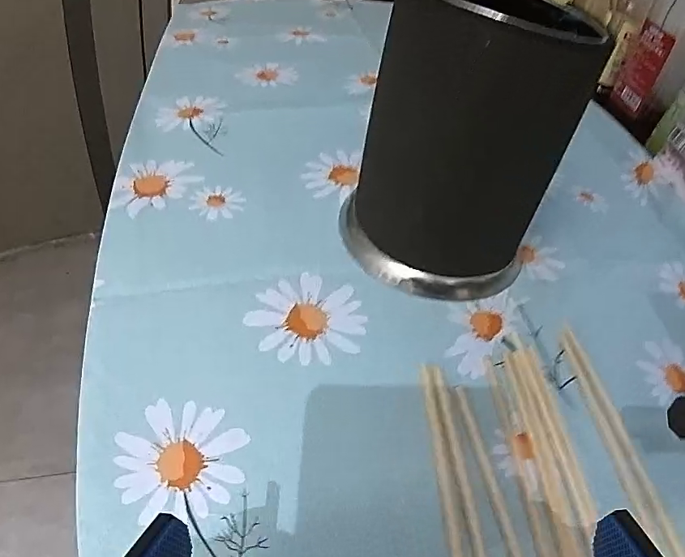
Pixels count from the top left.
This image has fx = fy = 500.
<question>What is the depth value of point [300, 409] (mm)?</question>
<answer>226 millimeters.</answer>
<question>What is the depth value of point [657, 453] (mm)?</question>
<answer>224 millimeters.</answer>
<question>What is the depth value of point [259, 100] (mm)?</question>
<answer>423 millimeters.</answer>
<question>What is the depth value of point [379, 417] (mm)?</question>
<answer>227 millimeters.</answer>
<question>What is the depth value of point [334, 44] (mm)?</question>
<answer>534 millimeters.</answer>
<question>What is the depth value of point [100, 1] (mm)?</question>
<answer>984 millimeters.</answer>
